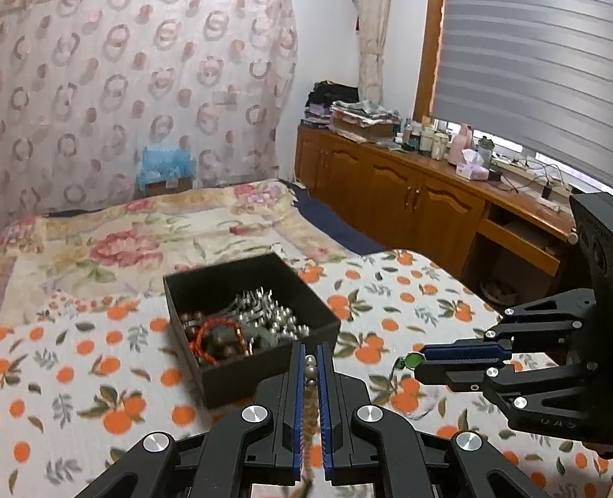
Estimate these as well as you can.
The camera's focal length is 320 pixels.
how far away is the wooden cabinet at column 394, row 201 from the camera in this shot
Answer in m.
1.63 meters from the camera.
How much is the distance from the wooden cabinet at column 394, row 201 to point column 272, row 59 (m)?
roughly 1.28 meters
Less than 0.78 meters from the camera: is that where point column 157, row 163 is? True or false?
False
depth from camera for point column 361, row 32
Answer in m.
Roughly 1.86 meters from the viewpoint.
Check the photo: how much farther is point column 192, row 125 than point column 192, row 298 (m)?
Roughly 1.57 meters farther from the camera.
What distance is point column 415, row 60 from the camera at (m)?
Around 1.76 meters.
How far is point column 438, row 59 from me, looking through this camera (m)?
Somewhere near 1.67 meters.
Need depth of point column 272, row 59 from the camera. Answer in m.
About 1.89 meters.
